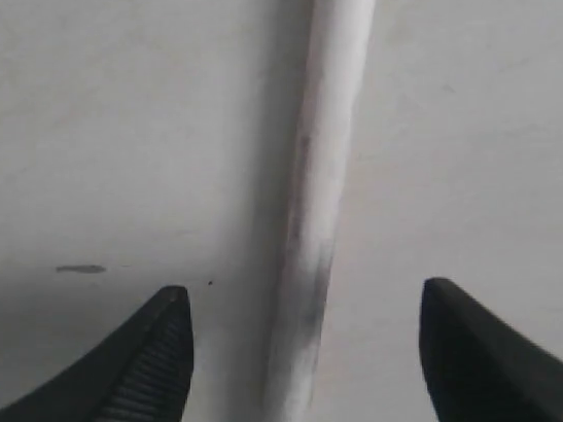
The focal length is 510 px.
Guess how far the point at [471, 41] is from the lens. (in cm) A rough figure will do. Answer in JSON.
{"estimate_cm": 13}
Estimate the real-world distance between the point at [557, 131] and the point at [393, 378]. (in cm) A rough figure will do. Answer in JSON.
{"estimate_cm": 9}
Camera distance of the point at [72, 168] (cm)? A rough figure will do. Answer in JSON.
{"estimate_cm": 14}
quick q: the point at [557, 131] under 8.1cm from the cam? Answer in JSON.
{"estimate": false}
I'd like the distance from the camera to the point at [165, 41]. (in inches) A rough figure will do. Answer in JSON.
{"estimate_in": 5}
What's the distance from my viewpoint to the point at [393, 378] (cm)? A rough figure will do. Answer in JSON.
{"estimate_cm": 16}
